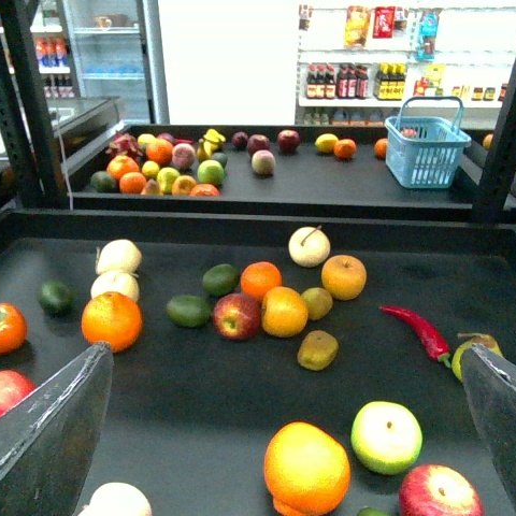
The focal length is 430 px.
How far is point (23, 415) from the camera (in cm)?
7.3
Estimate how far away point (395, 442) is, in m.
0.50
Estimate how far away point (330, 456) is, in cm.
46.3
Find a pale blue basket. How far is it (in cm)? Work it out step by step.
Location: (424, 160)
Edges: (388, 142), (470, 142)
Size in pixels = 470 - 388 = 82 px
Physical size: about 27.1 cm
Depth = focal length * physical size / size in pixels = 430 * 27.1 / 82 = 142.1 cm
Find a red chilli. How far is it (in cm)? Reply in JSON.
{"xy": [431, 338], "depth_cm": 70.4}
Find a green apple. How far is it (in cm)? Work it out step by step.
Location: (385, 430)
Edges: (387, 401), (387, 474)
Size in pixels = 474 - 401 = 73 px
Physical size: about 8.4 cm
Depth = focal length * physical size / size in pixels = 430 * 8.4 / 73 = 49.5 cm
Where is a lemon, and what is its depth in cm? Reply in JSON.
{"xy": [326, 142], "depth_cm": 175.7}
